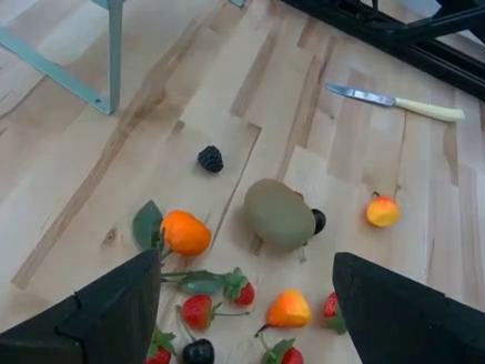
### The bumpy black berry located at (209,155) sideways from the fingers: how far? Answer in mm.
left by 18

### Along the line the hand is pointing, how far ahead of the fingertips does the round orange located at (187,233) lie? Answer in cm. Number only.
16.4

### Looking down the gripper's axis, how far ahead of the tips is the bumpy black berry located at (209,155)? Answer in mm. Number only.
254

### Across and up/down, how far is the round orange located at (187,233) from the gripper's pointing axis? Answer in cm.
left by 3.4 / down by 6.5

